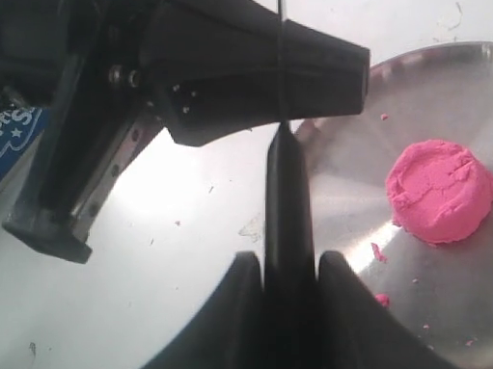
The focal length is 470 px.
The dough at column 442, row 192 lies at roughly 31 centimetres from the camera.
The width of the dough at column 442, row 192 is 7 centimetres.
